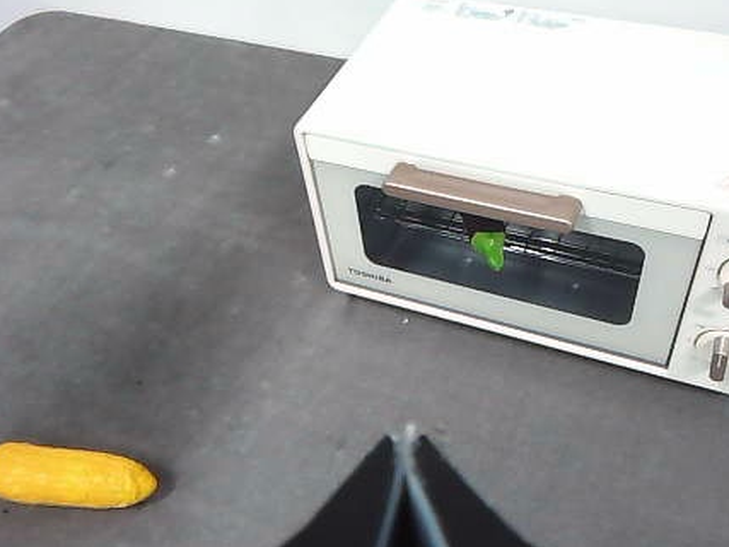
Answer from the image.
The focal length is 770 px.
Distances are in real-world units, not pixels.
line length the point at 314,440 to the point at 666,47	40.9 centimetres.
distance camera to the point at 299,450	60.7 centimetres.
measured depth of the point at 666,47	58.6 centimetres.
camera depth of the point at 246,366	67.0 centimetres.
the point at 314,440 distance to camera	61.2 centimetres.
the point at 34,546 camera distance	57.5 centimetres.
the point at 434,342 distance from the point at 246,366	16.4 centimetres.
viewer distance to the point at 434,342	66.6 centimetres.
